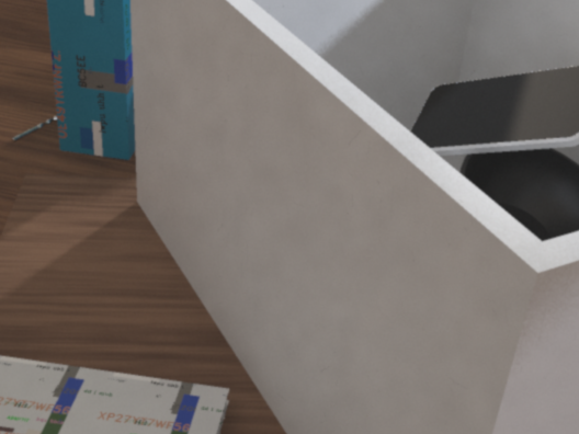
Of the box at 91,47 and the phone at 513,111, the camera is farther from the box.
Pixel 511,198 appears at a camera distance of 623mm.
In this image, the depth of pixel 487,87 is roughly 606mm.
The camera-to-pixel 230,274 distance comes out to 525mm.
